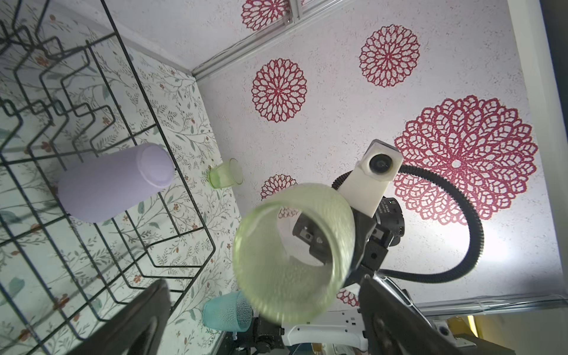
If a spotlight crossed the photo starting at the left edge, would it light the frosted tumbler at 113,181 after or before lighting the centre? Answer: Before.
Is the pixel column number of the rack at 60,130 lower than that of the image's centre column? Answer: Yes.
If this image were displayed mirrored, would the part of the rack at 60,130 show up on the left or right half? Answer: Right.
